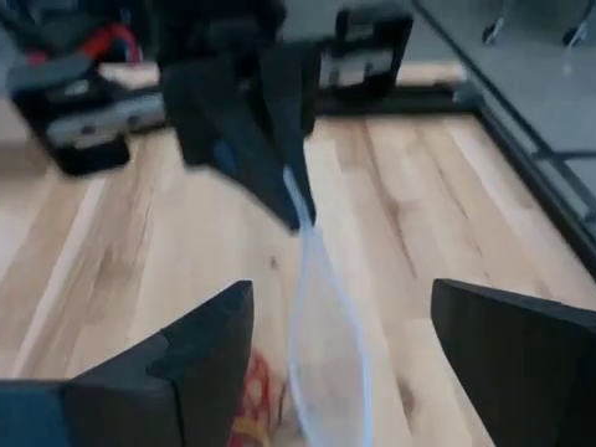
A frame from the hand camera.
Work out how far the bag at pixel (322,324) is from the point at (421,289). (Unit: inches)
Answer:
4.1 inches
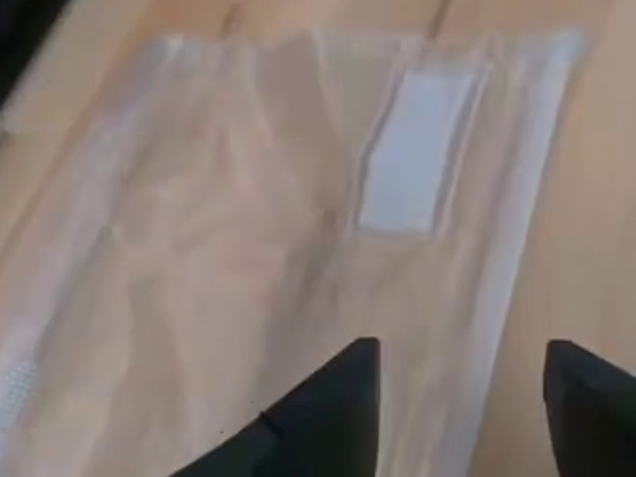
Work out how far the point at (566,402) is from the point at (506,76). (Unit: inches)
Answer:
3.6 inches
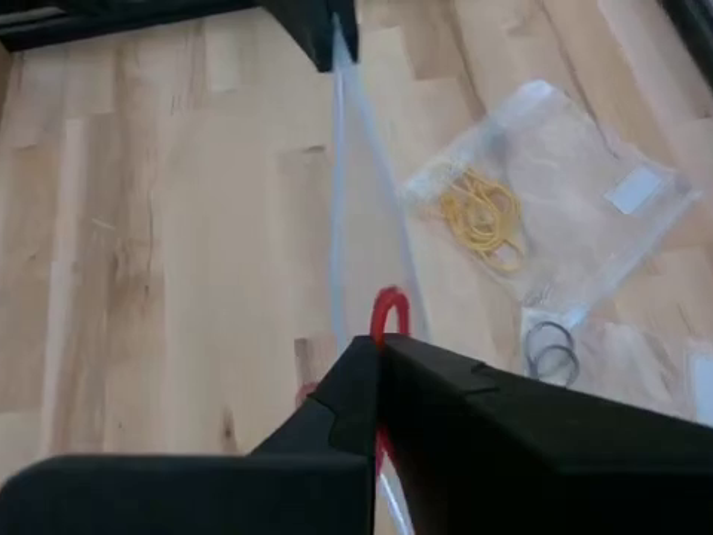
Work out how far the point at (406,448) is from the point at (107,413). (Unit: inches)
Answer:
12.0 inches
